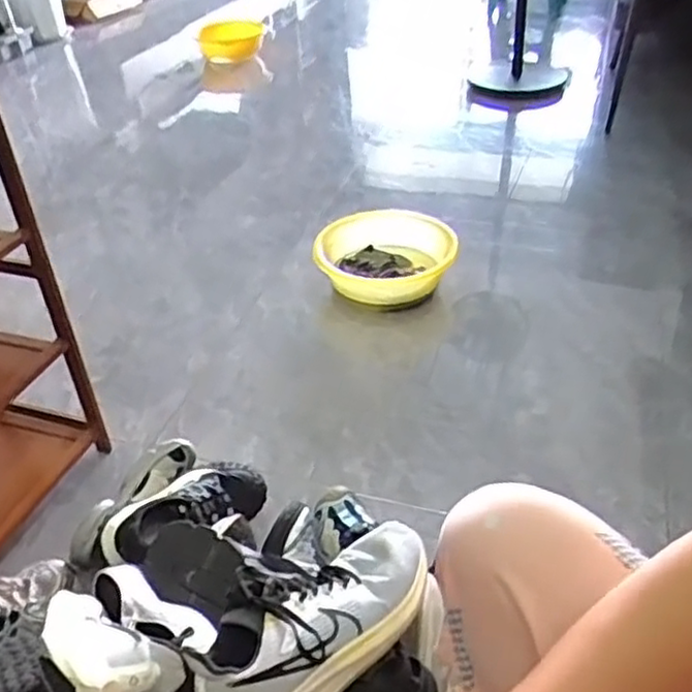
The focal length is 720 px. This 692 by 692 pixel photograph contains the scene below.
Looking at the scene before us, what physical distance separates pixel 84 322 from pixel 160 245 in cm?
36.9

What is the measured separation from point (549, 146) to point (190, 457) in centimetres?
189.5

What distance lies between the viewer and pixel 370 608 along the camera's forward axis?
2.183ft

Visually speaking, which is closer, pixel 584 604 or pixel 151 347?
pixel 584 604

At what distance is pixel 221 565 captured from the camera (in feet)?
2.596

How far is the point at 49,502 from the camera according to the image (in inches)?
41.88

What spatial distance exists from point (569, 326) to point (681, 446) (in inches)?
15.36

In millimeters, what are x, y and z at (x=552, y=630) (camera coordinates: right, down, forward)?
(125, 173, 440)

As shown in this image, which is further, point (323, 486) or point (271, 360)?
point (271, 360)

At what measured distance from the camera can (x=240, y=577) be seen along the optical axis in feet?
2.216

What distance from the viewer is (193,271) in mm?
1501

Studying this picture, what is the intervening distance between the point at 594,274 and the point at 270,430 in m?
0.834

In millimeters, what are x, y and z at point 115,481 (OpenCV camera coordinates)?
(-355, 209, 1113)

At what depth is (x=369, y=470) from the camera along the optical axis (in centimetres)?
109.9

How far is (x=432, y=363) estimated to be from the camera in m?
1.301

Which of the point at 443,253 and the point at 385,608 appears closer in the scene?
the point at 385,608

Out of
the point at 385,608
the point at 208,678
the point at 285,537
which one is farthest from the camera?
the point at 285,537

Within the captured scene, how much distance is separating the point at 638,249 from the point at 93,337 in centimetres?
112.9

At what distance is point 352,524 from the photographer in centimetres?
95.5

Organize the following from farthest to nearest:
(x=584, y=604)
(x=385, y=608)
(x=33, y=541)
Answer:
(x=33, y=541)
(x=385, y=608)
(x=584, y=604)

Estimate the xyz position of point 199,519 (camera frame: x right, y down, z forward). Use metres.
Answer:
(-0.187, 0.221, 0.926)

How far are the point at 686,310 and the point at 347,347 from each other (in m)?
0.664

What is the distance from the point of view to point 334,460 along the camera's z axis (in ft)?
3.615
